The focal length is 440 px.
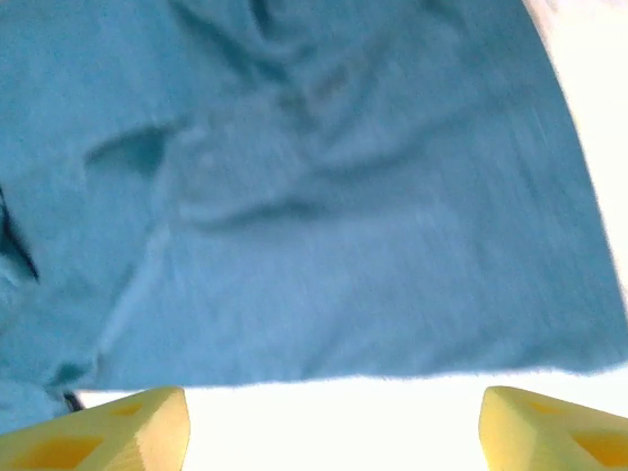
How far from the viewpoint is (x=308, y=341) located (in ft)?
0.839

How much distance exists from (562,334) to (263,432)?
0.191 m

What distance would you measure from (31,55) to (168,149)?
144 mm

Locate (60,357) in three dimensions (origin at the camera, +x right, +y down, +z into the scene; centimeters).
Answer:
(-21.7, 10.5, 37.8)

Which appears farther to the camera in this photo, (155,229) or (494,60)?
(155,229)

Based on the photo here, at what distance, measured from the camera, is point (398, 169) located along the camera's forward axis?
0.698 feet

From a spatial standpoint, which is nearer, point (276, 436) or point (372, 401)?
point (372, 401)

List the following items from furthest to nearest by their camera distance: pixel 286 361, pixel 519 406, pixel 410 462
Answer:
pixel 286 361
pixel 410 462
pixel 519 406

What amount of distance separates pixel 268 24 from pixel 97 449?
219mm

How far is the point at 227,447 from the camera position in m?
0.304

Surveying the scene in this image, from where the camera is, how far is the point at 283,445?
27.9 cm

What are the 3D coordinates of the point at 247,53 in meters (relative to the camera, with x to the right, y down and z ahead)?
(-0.036, -0.099, 0.241)

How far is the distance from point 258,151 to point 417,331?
0.426 feet

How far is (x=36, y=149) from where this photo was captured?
341 millimetres

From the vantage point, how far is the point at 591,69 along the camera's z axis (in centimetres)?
17.0

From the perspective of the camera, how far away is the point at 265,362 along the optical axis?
27.4 centimetres

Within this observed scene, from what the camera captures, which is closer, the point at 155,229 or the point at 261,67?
the point at 261,67

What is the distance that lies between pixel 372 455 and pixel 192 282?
15.4 centimetres

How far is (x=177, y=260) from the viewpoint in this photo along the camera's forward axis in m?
0.293

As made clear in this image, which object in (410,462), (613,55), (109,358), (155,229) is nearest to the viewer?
(613,55)

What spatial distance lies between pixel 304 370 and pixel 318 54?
0.175 metres

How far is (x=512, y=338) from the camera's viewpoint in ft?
0.662

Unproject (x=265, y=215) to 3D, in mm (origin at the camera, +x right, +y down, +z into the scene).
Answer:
(-28, -11, 254)
